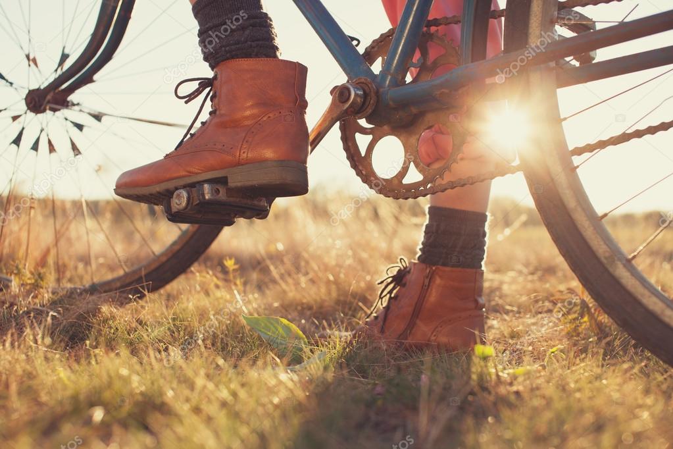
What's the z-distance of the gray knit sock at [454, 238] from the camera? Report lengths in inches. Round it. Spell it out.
forty-three inches
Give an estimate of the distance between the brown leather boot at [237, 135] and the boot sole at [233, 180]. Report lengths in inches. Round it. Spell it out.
two inches
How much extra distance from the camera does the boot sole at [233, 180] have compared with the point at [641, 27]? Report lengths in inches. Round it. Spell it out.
seven inches
